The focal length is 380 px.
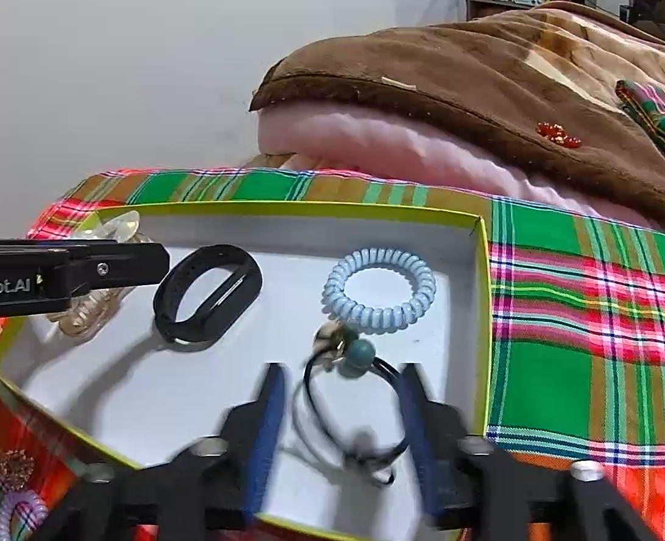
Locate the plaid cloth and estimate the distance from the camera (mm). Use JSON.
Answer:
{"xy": [605, 311], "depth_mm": 160}

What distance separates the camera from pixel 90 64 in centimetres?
67.0

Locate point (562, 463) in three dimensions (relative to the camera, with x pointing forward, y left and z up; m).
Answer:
(0.117, -0.093, -0.077)

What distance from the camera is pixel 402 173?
36.3 cm

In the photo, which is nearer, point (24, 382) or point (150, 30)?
point (24, 382)

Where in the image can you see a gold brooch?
[15,467]

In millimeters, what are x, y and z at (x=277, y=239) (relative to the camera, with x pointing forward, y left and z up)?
(223, 33, 18)

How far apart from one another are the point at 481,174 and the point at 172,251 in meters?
0.271

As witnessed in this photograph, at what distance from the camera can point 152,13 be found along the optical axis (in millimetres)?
716

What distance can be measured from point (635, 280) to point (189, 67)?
1076 mm

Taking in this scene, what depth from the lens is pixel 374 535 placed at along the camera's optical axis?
11.4 cm

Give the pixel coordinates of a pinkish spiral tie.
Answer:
(18, 519)

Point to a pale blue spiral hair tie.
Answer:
[379,292]

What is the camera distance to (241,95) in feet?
3.431

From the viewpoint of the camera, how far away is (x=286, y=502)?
0.420 ft

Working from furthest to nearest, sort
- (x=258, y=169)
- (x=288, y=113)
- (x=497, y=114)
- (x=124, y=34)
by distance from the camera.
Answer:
(x=124, y=34) → (x=288, y=113) → (x=497, y=114) → (x=258, y=169)

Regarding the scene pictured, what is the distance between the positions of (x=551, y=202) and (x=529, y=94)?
0.606 feet

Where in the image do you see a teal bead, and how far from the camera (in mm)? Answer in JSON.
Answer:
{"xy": [360, 354], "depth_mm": 160}

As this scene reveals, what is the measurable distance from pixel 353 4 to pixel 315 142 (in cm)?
115.7

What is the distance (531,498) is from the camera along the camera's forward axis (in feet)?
0.201

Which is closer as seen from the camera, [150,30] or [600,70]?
[600,70]

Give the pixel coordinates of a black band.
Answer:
[208, 292]

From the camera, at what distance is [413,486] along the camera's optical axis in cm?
12.5
